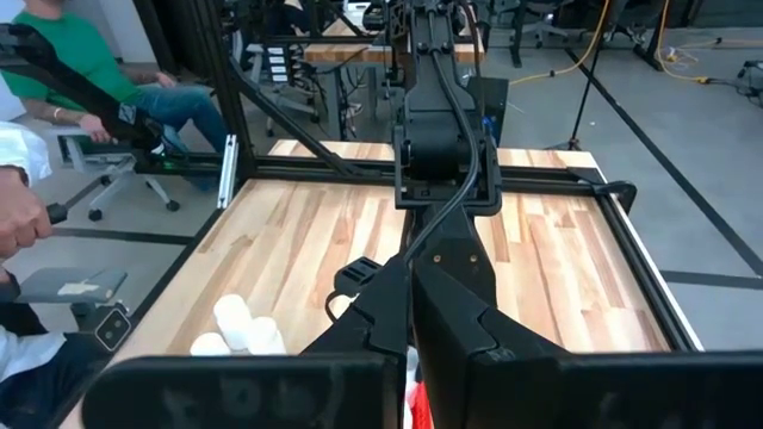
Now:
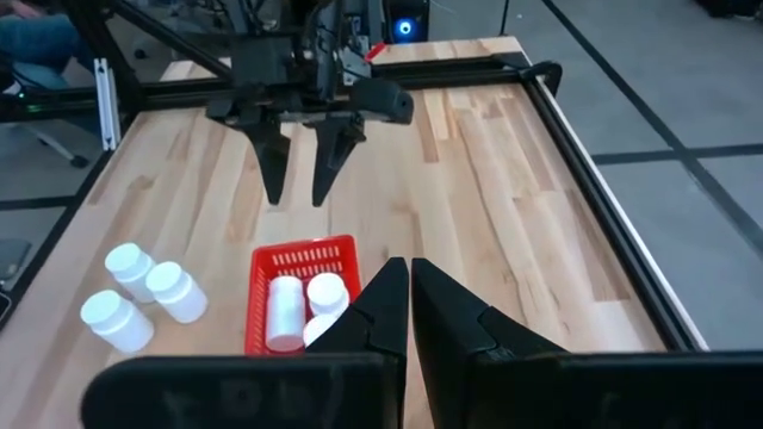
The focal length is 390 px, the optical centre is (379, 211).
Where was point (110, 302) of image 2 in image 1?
[214, 345]
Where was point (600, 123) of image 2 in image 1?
[674, 238]
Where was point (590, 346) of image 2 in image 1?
out of view
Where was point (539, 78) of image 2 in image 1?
[613, 195]
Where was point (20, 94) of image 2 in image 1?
[162, 153]
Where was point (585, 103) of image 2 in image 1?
[659, 215]
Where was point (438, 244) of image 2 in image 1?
hidden
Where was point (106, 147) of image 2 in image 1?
[219, 205]
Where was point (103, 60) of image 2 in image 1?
[233, 136]
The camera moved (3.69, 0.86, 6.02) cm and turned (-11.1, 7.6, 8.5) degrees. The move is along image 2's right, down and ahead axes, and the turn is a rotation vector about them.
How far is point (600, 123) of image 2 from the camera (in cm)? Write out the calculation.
In image 1: (674, 238)
Lens distortion: small
With the camera's turn undone = (674, 238) rotated by (11.1, -7.6, -8.5) degrees = (599, 126)
Disparity in y = 126 - 123 = 3 px, too small to triangulate
Estimated depth: about 201.2 cm
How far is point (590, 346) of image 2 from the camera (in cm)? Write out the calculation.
In image 1: out of view, so can't triangulate
Estimated depth: about 39.7 cm
